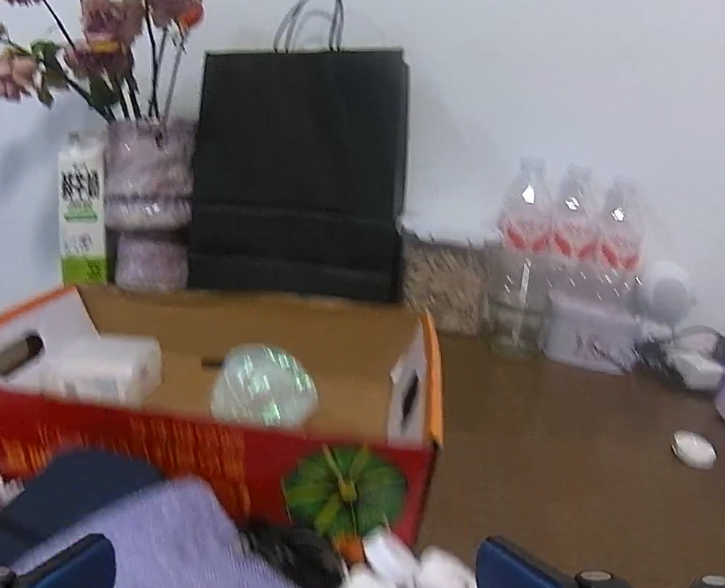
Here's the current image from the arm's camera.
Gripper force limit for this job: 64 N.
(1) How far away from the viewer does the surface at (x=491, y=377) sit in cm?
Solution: About 53.3 cm from the camera.
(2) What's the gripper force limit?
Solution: 64 N
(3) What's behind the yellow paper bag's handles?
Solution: The bag is black; a white wall.
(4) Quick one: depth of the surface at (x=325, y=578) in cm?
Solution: 22.9 cm, roughly.
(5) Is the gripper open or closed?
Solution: Open
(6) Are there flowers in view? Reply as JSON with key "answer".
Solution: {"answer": "yes"}
